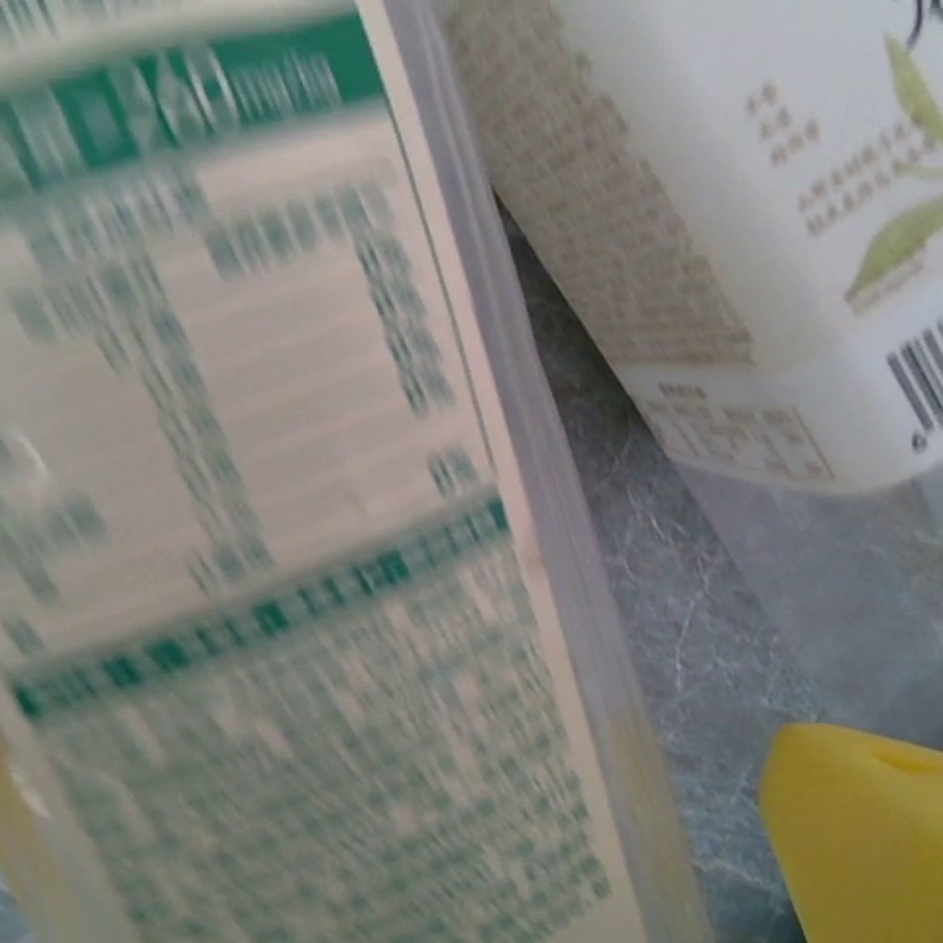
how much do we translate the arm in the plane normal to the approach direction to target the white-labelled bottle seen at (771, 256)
Right by 0.039 m, then up by 0.058 m.

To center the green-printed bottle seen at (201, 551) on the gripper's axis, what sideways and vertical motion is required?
Left by 0.013 m, then up by 0.043 m.

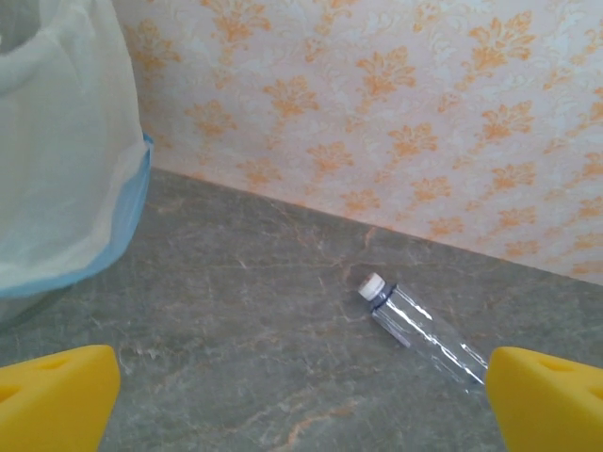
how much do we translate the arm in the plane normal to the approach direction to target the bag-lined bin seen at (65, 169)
Left by 0.121 m, then up by 0.017 m.

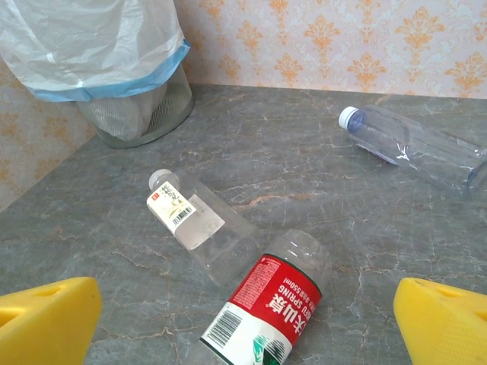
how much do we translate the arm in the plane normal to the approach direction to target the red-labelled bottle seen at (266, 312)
Right by 0.015 m, then down by 0.123 m.

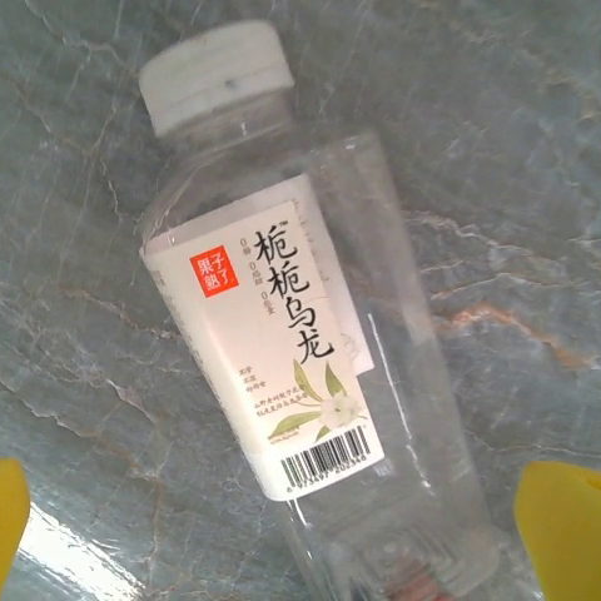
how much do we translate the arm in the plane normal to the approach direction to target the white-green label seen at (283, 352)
Right by 0.003 m, then up by 0.003 m.

